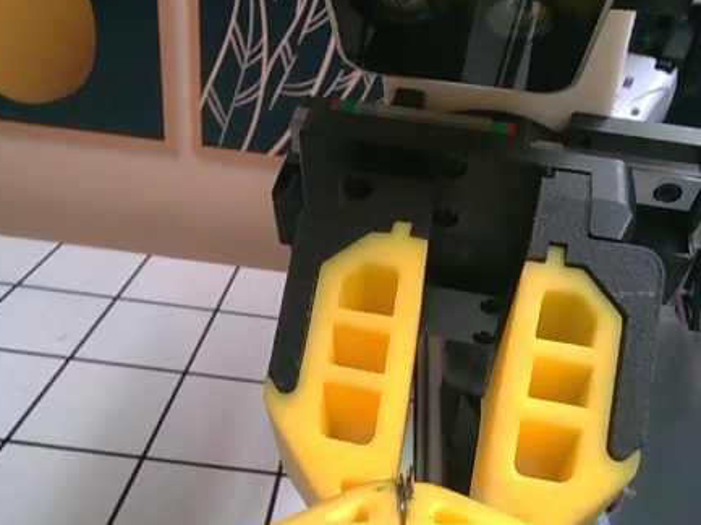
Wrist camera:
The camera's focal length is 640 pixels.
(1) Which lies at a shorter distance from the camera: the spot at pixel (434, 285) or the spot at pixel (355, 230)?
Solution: spot at pixel (355, 230)
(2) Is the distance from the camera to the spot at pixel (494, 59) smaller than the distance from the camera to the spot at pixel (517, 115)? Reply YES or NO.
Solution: YES
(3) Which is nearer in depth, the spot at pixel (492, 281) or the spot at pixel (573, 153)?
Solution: spot at pixel (573, 153)
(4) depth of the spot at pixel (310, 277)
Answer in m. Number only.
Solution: 0.124
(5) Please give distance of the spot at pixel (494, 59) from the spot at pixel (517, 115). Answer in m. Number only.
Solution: 0.037
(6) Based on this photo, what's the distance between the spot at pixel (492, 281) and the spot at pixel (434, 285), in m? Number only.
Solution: 0.015
